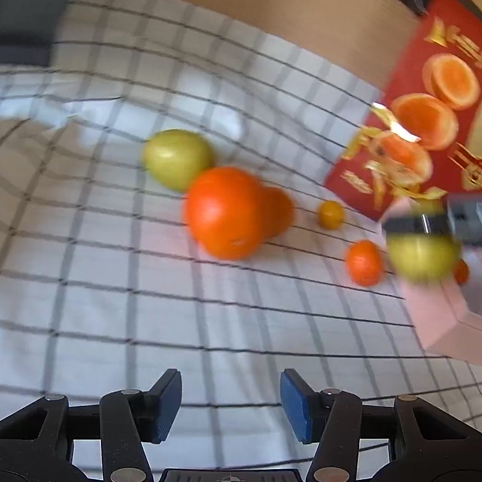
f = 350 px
**Question:** I'd like to know the width of the tiny yellow-orange fruit located at (330, 215). I need it in millimeters.
**Answer:** 33 mm.

**Question:** Is it the pink box located at (454, 321) or the tiny yellow-orange fruit located at (330, 215) that's farther from the camera?
**Answer:** The tiny yellow-orange fruit.

**Question:** Let me know the depth of the checked cloth located at (20, 264). I need it in millimeters.
**Answer:** 202 mm.

